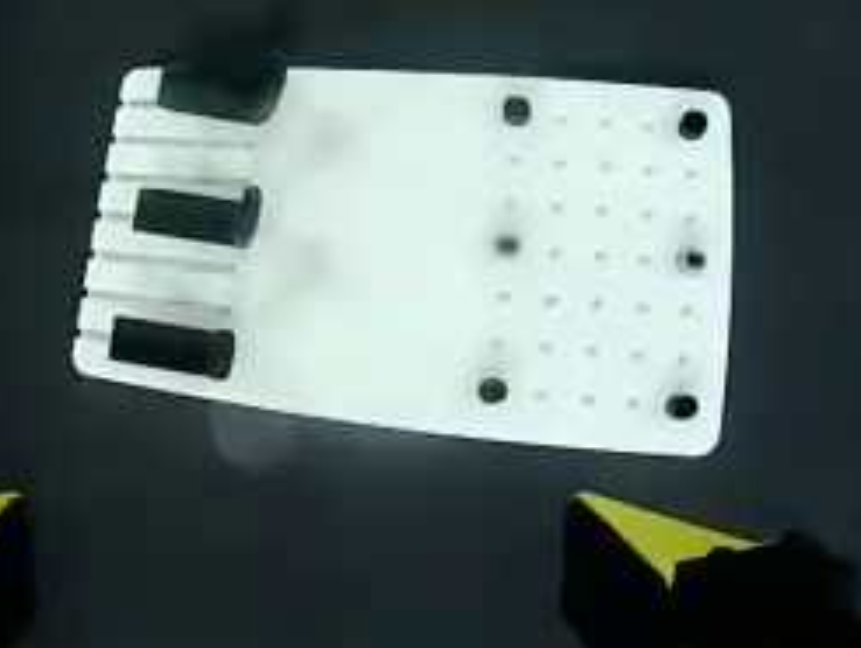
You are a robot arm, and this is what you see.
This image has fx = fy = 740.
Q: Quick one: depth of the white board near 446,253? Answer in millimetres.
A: 313 mm
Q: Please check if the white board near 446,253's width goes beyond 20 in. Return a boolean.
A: false
